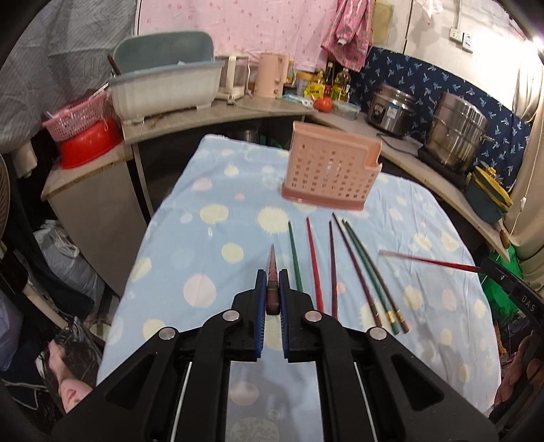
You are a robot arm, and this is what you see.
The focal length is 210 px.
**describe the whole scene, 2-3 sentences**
A table with a light blue polka-dot cover stands in the middle, with a pink block near its back edge and several thin coloured sticks lying in front of it. Counters behind and beside it hold plastic tubs, bottles and metal pots. Dark gripper parts show at the bottom of the frame.

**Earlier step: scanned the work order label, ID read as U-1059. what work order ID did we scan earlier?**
U-1059

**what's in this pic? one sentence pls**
A table with a spotted light blue cover holds a pink block and several thin coloured sticks, with a cluttered counter around it.

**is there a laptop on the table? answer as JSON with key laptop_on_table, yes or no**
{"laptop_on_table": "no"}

**How far is the point located at (270,80) from where the picture was taken (inches)? Number only.**
34.0

**If I'm looking through this camera, how far away is the point located at (391,109) (inches)? Number only.**
32.5

